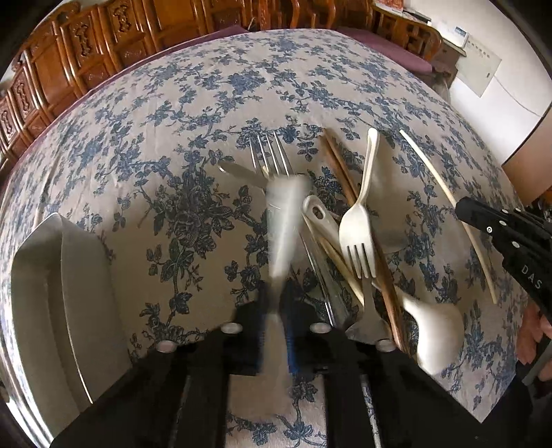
**I'm trying to tell which is farther from the camera, the surface at x=360, y=334 or the surface at x=325, y=181.**
surface at x=325, y=181

**I'm trying to tell which is farther from the camera, the surface at x=242, y=304 or the surface at x=118, y=108.**
surface at x=118, y=108

**Please determine how far apart the surface at x=118, y=108 and the surface at x=353, y=325 are. Measure in m.**
0.410

**i need the depth for the surface at x=135, y=347
Measure in m.**
0.112

**Give me the range from the camera to the surface at x=353, y=325. Measure in m.**
0.117

**Depth of the surface at x=98, y=260 from the viewer? Measure in m.**
0.121

**How distant is the surface at x=242, y=304 from the surface at x=135, y=347? Measure in m.**
0.090

